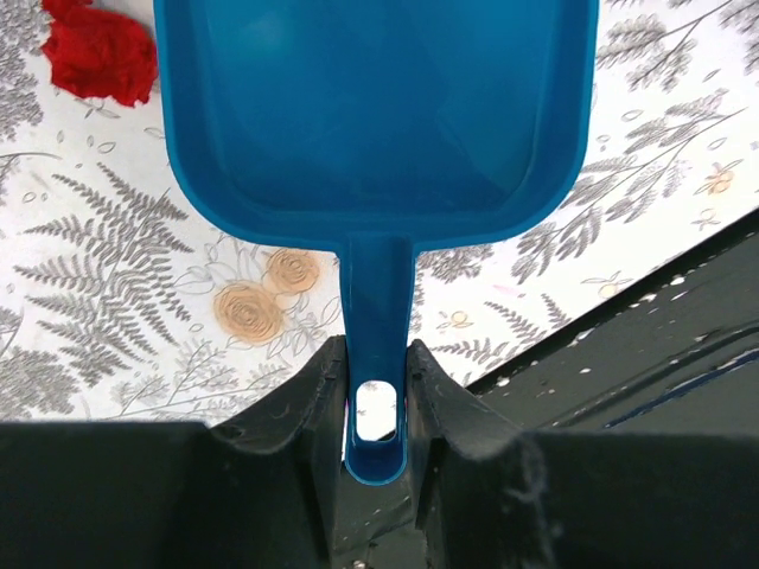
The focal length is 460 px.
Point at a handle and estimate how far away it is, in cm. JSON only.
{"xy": [377, 261], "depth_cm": 13.0}
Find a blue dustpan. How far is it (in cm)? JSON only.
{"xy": [370, 130], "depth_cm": 13.7}
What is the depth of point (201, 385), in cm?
29.1
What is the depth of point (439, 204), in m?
0.144
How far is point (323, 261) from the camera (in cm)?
23.7
